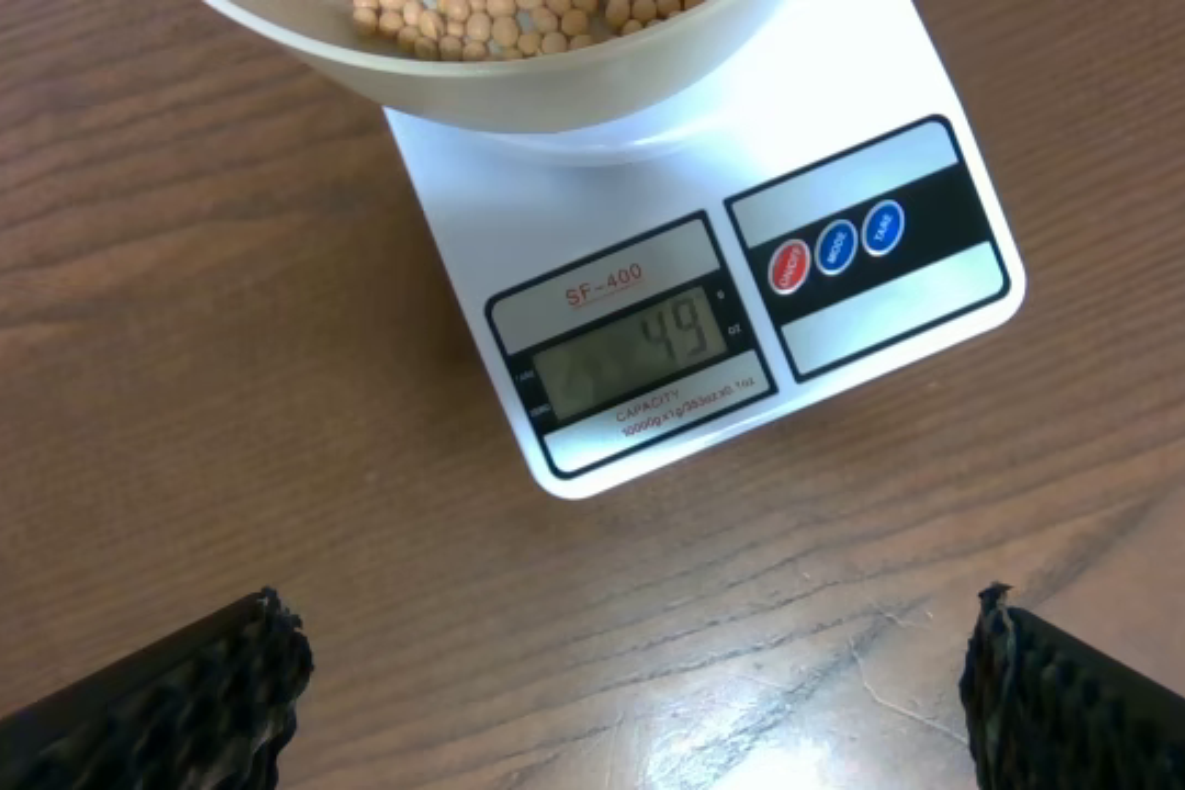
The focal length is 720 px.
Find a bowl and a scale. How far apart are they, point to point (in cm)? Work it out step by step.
Bowl: pixel (562, 91), depth: about 12.9 cm
Scale: pixel (725, 251), depth: about 19.8 cm
Difference in the image plane: about 4.1 cm
Depth difference = 19.8 - 12.9 = 6.9 cm
Total distance = sqrt(difference in the image plane^2 + depth difference^2) = sqrt(4.1^2 + 6.9^2) = 8.0 cm
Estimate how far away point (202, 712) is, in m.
0.079
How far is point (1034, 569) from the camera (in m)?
0.208
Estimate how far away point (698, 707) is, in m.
0.208
